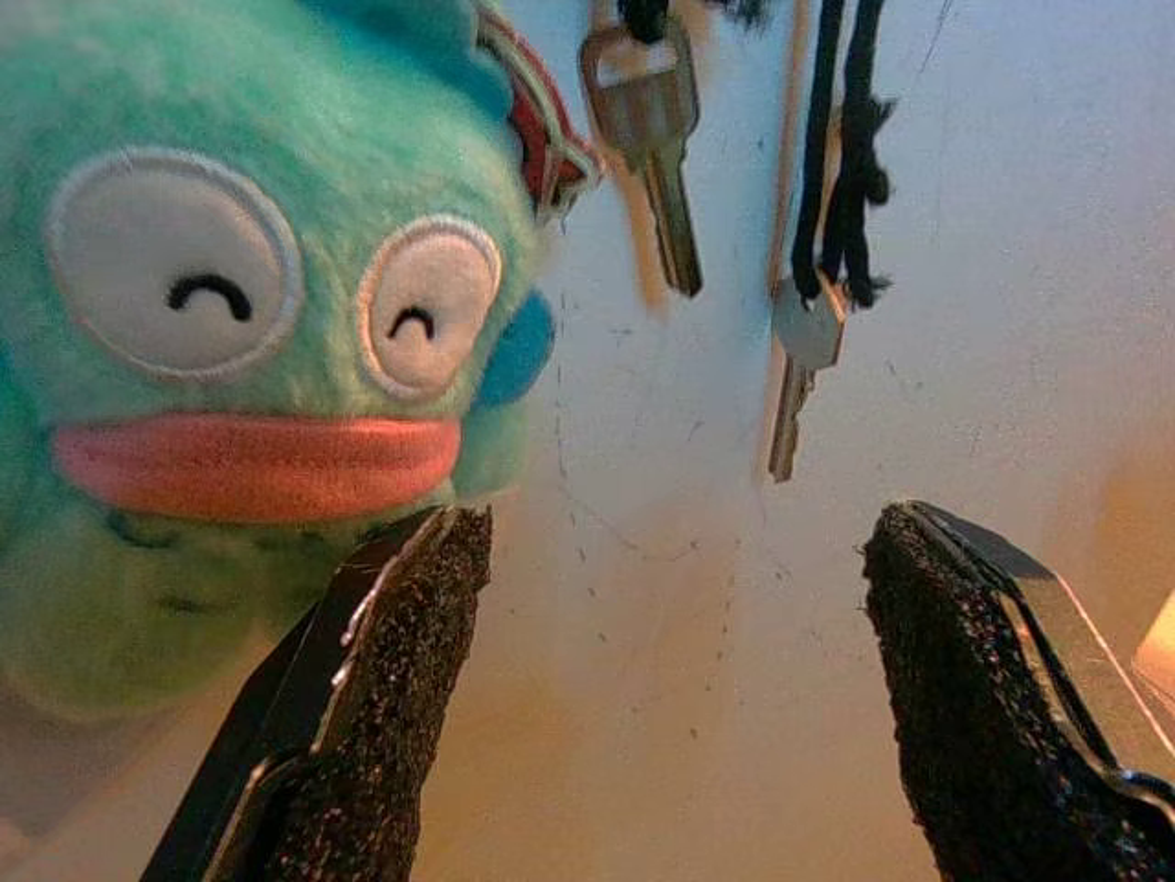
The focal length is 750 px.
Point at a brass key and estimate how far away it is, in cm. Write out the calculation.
Location: (647, 111)
Endpoints: (632, 38), (680, 290)
Span in pixels = sqrt((680 - 632)**2 + (290 - 38)**2) = 257 px
True span ~ 4.5 cm
Depth = focal length * true span / span in pixels = 750 * 4.5 / 257 = 13.1 cm
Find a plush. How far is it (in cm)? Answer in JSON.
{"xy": [276, 326], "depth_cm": 8.1}
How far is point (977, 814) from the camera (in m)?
0.078
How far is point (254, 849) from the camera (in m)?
0.063
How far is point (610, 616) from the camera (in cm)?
18.0
